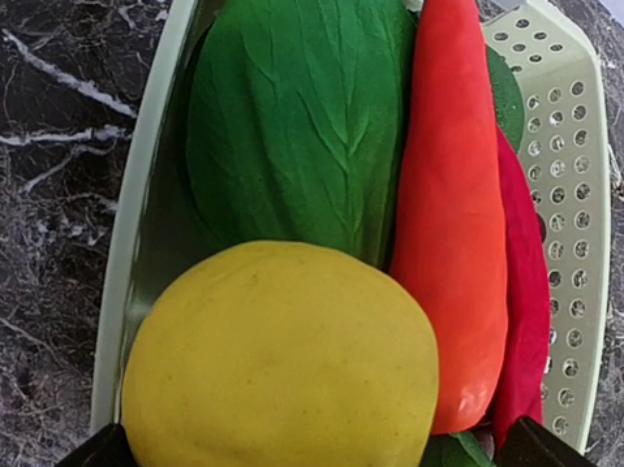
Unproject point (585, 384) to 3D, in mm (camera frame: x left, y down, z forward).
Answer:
(-131, 74, 179)

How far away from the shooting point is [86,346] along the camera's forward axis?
16.4cm

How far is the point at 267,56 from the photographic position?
0.441 ft

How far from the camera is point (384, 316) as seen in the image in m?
0.09

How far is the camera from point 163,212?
17.6 centimetres

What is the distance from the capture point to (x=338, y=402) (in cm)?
7.9

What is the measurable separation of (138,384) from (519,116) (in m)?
0.20

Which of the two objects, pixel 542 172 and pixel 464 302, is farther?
pixel 542 172

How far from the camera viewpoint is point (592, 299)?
0.19 metres

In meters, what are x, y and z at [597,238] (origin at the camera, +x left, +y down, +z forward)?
(-0.140, 0.004, 0.188)

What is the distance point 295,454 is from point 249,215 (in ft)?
0.27

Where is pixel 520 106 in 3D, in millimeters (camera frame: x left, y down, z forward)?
(-102, -61, 195)

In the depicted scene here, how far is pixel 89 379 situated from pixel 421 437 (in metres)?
0.14

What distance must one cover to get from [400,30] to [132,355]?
13.9 centimetres

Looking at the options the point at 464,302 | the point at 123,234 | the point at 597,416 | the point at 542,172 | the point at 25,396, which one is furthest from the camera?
the point at 597,416

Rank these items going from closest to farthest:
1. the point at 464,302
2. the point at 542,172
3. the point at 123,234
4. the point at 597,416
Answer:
the point at 123,234, the point at 464,302, the point at 542,172, the point at 597,416

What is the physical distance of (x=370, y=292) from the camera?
0.09 meters

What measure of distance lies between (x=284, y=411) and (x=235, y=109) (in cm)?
9.4

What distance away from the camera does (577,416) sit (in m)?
0.18

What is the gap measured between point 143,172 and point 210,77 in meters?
0.05

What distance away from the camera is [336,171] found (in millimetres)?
139

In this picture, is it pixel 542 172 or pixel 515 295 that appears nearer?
pixel 515 295
